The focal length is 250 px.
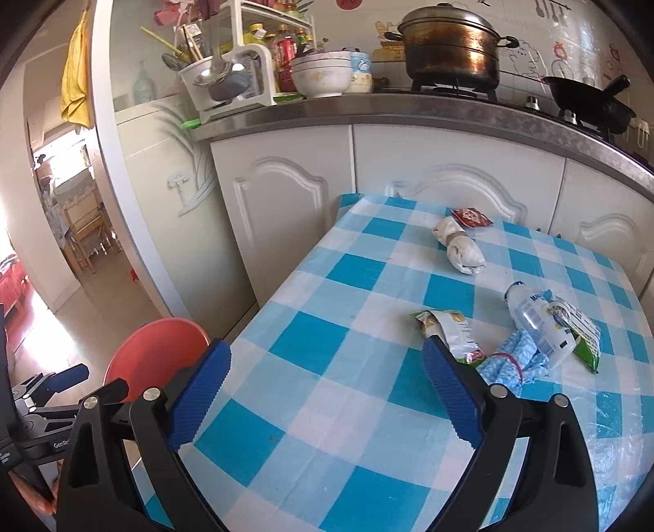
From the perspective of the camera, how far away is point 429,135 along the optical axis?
365 millimetres

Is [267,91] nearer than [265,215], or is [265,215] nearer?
[267,91]

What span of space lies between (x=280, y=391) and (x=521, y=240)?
0.41 metres

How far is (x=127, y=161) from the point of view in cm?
43.3

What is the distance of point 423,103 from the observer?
1.032ft

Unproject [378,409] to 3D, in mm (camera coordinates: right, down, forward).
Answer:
(37, 104, 167)

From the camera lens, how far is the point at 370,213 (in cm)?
41.9

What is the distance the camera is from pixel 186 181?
62.2cm

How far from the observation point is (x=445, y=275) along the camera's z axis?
0.916ft

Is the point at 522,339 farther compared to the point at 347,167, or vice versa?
the point at 347,167

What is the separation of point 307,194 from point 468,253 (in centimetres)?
38.6

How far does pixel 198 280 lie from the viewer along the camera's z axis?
746 millimetres

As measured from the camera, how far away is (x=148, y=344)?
1.170 feet

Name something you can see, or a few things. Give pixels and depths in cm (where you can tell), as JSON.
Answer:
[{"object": "clear plastic bottle", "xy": [531, 315]}, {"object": "twisted white wrapper", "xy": [460, 248], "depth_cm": 26.6}, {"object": "checked tablecloth", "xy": [335, 434], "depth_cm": 15.4}, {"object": "green-and-white snack wrapper", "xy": [448, 332], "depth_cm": 18.7}]

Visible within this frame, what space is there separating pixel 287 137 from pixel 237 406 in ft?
1.63

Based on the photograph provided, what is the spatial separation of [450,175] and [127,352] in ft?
2.15

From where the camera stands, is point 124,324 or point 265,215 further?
point 124,324

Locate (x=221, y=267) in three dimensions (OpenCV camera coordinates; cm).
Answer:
(-37.8, -1.2, 83.1)
